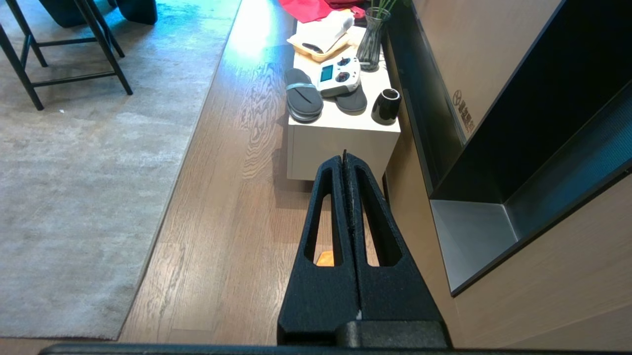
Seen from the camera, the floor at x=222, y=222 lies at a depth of 124 centimetres.
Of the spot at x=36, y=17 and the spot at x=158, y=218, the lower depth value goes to the spot at x=158, y=218.
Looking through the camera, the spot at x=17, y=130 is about 142 centimetres away.
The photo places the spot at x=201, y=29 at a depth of 209 centimetres.
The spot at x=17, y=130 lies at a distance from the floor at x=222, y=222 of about 108 centimetres.
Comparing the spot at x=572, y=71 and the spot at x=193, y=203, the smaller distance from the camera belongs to the spot at x=572, y=71.
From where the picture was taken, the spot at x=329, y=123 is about 106 centimetres away.
